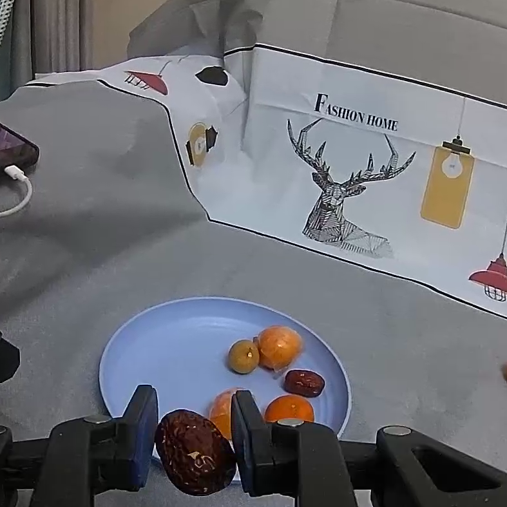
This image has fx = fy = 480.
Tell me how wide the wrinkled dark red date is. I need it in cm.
1.8
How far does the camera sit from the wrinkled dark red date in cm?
11.9
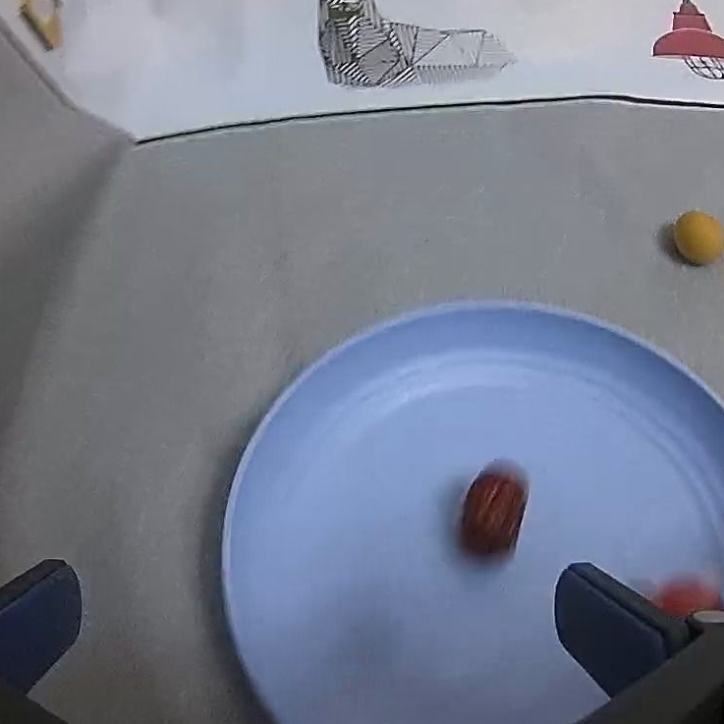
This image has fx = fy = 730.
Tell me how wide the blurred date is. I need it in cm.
2.3
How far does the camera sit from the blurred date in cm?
23.7
